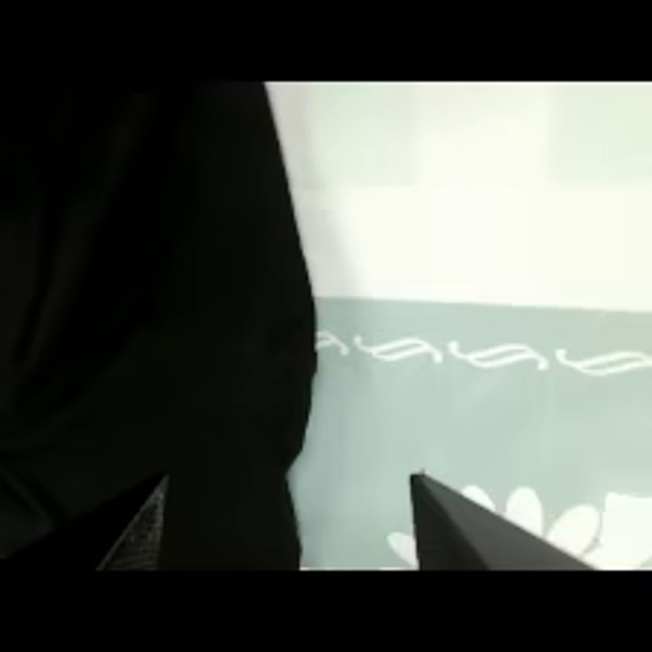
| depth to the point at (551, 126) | 20.6 centimeters. |
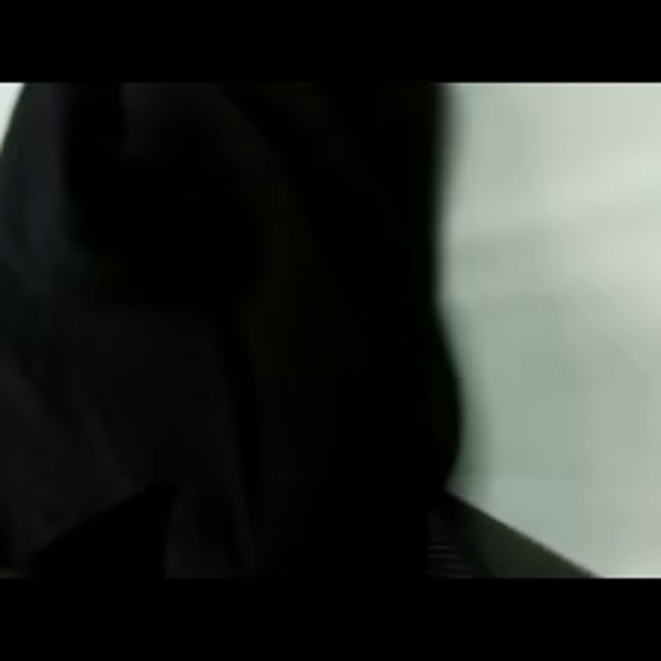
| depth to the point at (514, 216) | 13.4 centimeters. |
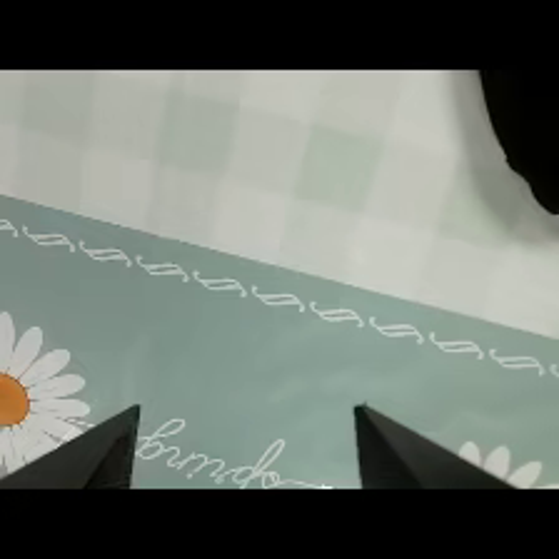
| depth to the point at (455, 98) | 29.7 centimeters. |
